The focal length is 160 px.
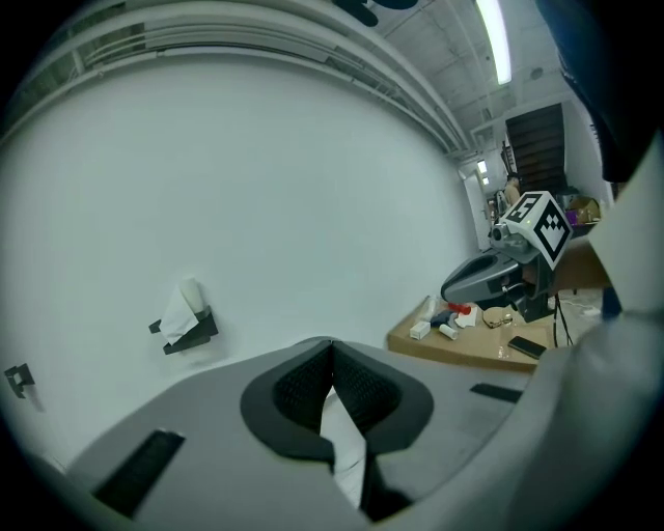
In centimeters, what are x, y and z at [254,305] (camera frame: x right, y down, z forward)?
(-26.1, 13.5, 49.6)

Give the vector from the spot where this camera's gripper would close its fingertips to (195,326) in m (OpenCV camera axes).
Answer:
(-0.390, 0.117, 0.235)

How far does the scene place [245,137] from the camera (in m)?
0.495

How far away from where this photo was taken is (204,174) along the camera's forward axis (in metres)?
0.419

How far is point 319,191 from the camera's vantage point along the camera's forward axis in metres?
0.664

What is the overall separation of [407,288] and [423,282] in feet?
0.857

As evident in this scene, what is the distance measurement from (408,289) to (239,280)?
3.171 feet

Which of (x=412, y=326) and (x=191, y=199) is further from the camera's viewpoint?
(x=412, y=326)

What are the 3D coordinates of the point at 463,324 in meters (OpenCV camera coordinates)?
(0.715, 0.317, 0.677)

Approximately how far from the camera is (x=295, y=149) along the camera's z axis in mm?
613

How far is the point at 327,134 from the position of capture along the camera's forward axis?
721mm

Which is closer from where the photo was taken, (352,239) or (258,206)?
(258,206)

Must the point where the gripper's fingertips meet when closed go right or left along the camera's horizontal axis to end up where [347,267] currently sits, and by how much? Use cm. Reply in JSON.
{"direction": "right", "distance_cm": 6.3}

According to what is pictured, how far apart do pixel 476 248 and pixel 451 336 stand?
358.7 cm

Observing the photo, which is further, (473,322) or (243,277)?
(473,322)

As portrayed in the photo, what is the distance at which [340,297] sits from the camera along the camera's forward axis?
68.5cm

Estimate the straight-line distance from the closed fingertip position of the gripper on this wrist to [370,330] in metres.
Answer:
0.749

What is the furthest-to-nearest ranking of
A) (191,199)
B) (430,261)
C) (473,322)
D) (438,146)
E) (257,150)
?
(438,146)
(430,261)
(473,322)
(257,150)
(191,199)

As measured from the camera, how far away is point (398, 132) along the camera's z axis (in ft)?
4.001

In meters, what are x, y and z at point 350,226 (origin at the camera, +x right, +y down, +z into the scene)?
(0.090, -0.190, 0.741)

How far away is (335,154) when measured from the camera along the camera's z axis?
29.01 inches

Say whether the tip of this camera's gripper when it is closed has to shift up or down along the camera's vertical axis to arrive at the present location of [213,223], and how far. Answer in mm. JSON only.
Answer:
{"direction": "up", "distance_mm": 194}

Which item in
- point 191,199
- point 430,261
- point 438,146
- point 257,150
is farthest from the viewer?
point 438,146

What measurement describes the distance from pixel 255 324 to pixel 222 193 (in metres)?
0.471

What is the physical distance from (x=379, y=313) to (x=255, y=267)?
65.3 cm

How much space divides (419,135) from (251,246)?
8.123ft

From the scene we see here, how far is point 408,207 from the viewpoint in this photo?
106.8 cm
